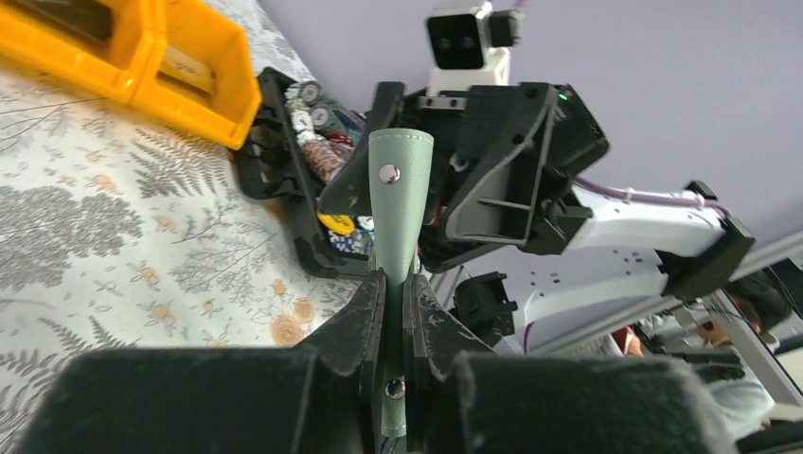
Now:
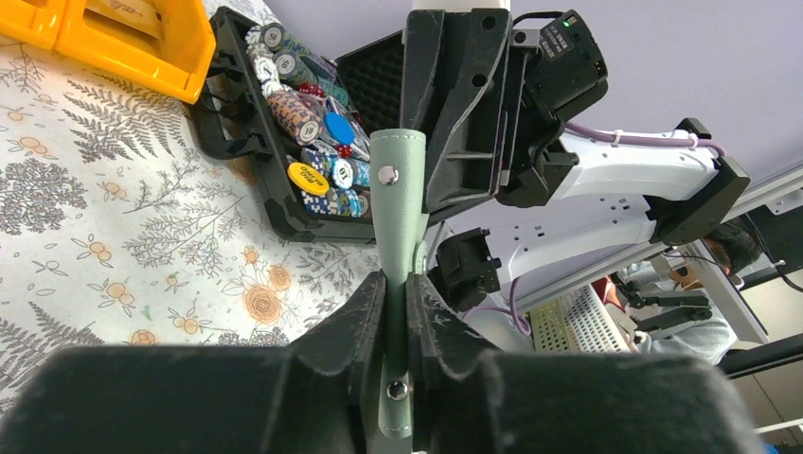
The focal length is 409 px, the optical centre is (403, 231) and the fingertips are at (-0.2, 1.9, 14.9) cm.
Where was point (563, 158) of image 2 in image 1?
[579, 211]
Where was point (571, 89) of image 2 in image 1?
[572, 150]
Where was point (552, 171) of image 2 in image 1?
[568, 223]
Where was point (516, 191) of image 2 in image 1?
[534, 240]
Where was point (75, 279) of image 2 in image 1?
[127, 299]
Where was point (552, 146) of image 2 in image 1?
[567, 200]
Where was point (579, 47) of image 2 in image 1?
[575, 116]
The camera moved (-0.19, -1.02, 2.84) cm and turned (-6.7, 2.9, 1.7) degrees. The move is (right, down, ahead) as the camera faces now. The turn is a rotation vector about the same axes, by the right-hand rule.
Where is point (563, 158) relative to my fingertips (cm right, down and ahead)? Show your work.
Same point in image 1: (579, 211)
Lens distortion: small
Without the rotation = (579, 211) rotated by (6.7, -2.9, -1.7) degrees = (556, 159)
Parallax in x = 556 - 563 = -7 px, too small to triangulate
Depth by eye: about 35.5 cm
Right of the camera = (x - centre x) * depth / focal length = (563 - 403) * 35.5 / 409 = 13.9 cm
Down from the camera = (y - centre y) * depth / focal length = (158 - 231) * 35.5 / 409 = -6.3 cm
From the fingertips = (right, down, depth) - fingertips = (13.9, -6.3, 35.5) - (-0.2, 1.9, 14.9) = (14.1, -8.2, 20.6) cm
Between the fingers? no
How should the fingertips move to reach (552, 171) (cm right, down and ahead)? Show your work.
Same point in image 1: (568, 223)
Lens distortion: small
Without the rotation = (568, 223) rotated by (6.7, -2.9, -1.7) degrees = (545, 171)
Parallax in x = 545 - 552 = -7 px, too small to triangulate
Depth by eye: about 35.2 cm
Right of the camera = (x - centre x) * depth / focal length = (552 - 403) * 35.2 / 409 = 12.8 cm
Down from the camera = (y - centre y) * depth / focal length = (171 - 231) * 35.2 / 409 = -5.2 cm
From the fingertips = (right, down, depth) - fingertips = (12.8, -5.2, 35.2) - (-0.2, 1.9, 14.9) = (13.0, -7.1, 20.3) cm
Between the fingers? no
